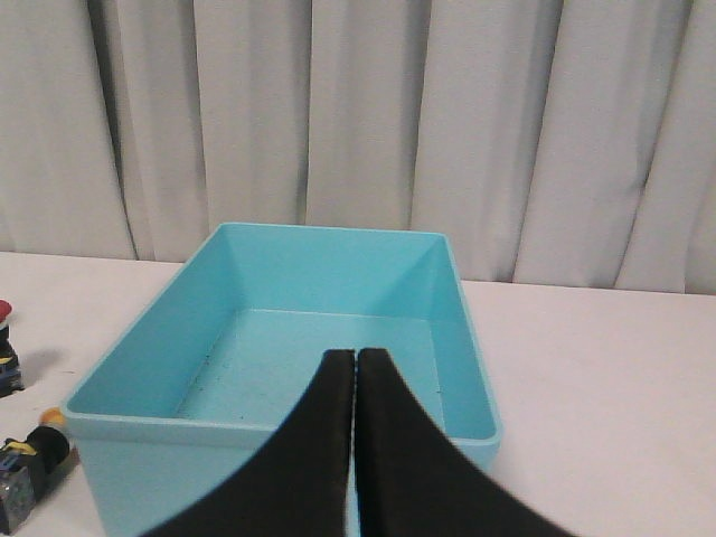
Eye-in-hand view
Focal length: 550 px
What is the depth value of the surface at x=699, y=24, in cm? Reply in plain English.
Close to 53.3 cm.
How far off is the surface at x=324, y=450 from whoever took this picture, in cm? Reply in plain English.
The surface at x=324, y=450 sits about 7.5 cm away.
Calculate the distance from the surface at x=621, y=18 to the surface at x=324, y=450. I need it in cm. Reply in plain English.
Straight line: 59.2 cm.
Less than 28 cm from the camera: is that where the surface at x=65, y=286 is? (yes/no)
no
Tell me the distance from the camera to the surface at x=621, y=18. I need it in cm. Reply in plain English.
It's about 54.0 cm away.
Is the surface at x=75, y=437 farther from the camera than the surface at x=492, y=196, or is it the other way around? Reply in plain English.
Probably the surface at x=492, y=196.
